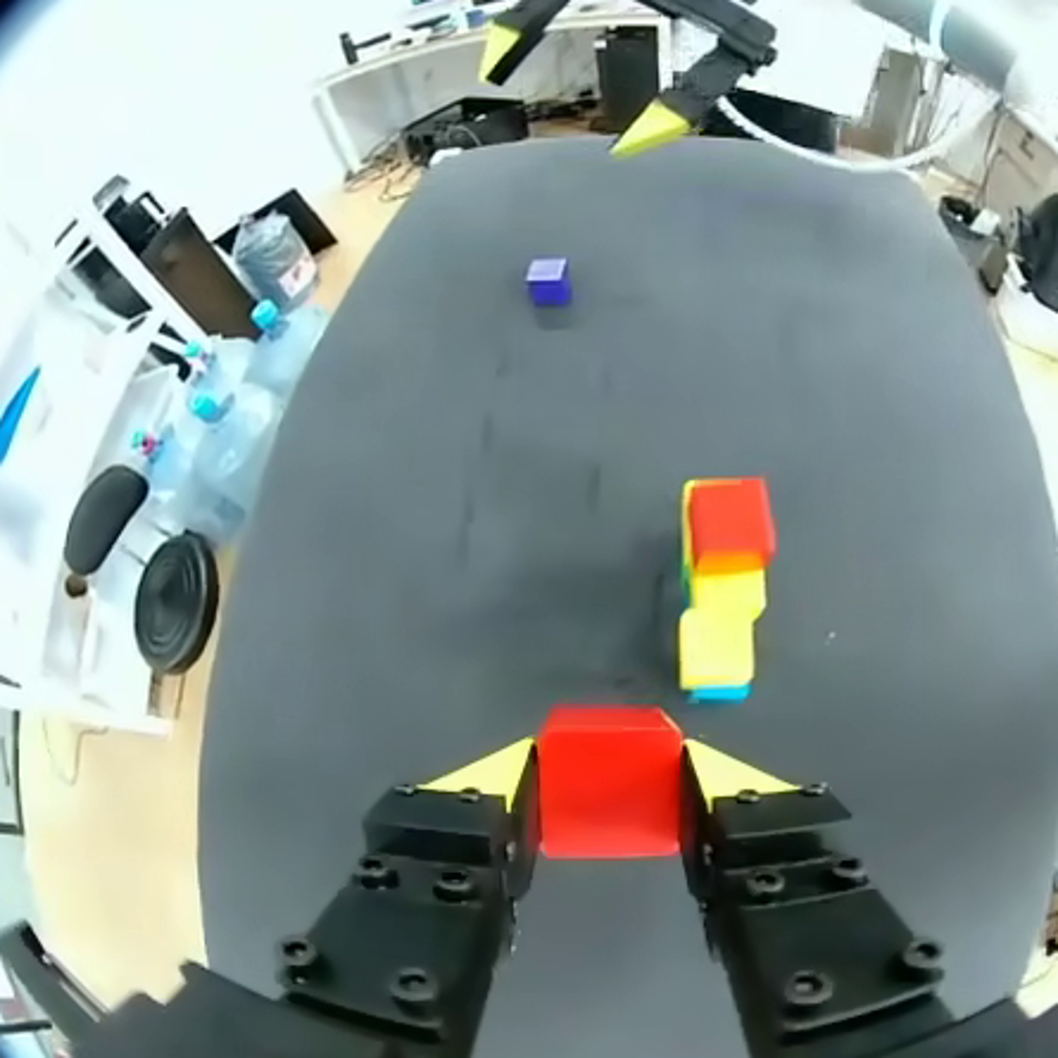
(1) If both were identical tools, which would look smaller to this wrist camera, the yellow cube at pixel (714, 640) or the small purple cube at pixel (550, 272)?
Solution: The small purple cube
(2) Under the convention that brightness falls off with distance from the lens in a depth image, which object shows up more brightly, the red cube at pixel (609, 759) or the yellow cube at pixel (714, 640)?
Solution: The red cube
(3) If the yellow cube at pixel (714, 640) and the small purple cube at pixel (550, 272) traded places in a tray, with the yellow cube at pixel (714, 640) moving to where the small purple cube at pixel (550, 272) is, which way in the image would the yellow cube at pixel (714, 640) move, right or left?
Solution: Left
